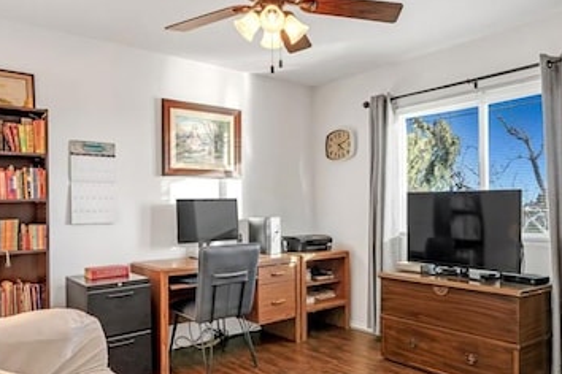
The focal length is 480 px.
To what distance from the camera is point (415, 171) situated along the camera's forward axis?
419cm

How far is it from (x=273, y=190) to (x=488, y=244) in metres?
2.29

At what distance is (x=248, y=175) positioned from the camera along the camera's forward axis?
4.68 metres

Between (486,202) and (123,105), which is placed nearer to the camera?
(486,202)

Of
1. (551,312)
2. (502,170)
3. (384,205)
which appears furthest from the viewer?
(384,205)

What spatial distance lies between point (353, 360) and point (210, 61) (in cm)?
278

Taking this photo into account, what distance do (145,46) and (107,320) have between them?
211 centimetres

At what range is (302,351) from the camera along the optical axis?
3.91 m

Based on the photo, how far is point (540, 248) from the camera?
10.6 ft

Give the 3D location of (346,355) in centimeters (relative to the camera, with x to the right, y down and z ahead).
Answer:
(53, 134, 373)

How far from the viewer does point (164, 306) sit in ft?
11.5

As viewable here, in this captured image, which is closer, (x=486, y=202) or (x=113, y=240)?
(x=486, y=202)

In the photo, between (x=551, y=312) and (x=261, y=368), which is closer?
(x=551, y=312)

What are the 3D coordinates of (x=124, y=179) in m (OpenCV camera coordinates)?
(-1.20, -0.05, 3.97)

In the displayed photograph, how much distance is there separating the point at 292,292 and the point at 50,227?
6.23 ft

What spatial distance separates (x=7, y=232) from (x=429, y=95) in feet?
10.5

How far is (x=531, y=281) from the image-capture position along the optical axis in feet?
9.74

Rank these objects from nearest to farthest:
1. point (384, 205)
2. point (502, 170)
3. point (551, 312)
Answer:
point (551, 312)
point (502, 170)
point (384, 205)

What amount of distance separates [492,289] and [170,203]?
265 centimetres

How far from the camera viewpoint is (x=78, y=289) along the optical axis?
337cm

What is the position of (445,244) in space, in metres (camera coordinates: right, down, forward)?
(1.22, 0.43, 3.42)

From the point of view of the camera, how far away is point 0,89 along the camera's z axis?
347cm

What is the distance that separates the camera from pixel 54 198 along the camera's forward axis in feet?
12.0
